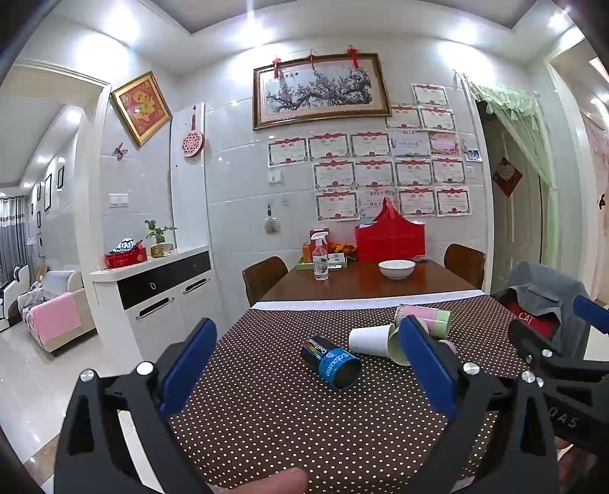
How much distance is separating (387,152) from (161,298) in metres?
1.67

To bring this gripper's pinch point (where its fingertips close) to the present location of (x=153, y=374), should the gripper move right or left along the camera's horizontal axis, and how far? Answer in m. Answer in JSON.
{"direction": "left", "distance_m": 0.055}

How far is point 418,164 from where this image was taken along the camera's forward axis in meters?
1.36

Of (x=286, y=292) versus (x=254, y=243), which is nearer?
(x=286, y=292)

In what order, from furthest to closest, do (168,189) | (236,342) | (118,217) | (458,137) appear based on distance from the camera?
(168,189) > (458,137) > (118,217) > (236,342)

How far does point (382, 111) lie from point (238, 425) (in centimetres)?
173.0

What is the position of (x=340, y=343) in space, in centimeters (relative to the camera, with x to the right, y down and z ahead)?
(7.9, 20.9, 52.1)

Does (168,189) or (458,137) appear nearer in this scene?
(458,137)

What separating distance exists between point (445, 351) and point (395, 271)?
2.973 feet

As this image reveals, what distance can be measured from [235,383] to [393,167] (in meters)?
1.48

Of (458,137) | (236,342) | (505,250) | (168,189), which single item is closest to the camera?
(236,342)

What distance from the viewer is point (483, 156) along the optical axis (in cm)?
124.0

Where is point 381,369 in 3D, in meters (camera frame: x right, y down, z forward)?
(0.146, 0.224, 0.401)

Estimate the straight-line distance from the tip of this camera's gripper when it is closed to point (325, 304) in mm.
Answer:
660

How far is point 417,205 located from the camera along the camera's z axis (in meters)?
1.41

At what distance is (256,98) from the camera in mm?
1444

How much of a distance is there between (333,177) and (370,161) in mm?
272

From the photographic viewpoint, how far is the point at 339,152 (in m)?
1.44

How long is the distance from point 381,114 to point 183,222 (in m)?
1.69

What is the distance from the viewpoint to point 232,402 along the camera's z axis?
0.33 meters

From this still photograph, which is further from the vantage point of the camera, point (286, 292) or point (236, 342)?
point (286, 292)

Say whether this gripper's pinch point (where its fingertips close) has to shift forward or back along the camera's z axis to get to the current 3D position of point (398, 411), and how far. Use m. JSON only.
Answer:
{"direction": "forward", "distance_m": 0.153}

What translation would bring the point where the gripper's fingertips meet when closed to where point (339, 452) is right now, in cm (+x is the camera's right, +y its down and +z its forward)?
(4.4, 22.8, 9.6)

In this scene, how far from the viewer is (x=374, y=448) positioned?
0.22 metres

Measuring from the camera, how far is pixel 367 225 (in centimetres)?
130.8

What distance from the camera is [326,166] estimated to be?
1.47m

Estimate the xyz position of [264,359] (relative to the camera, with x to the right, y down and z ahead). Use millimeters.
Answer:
(-92, 231, 475)
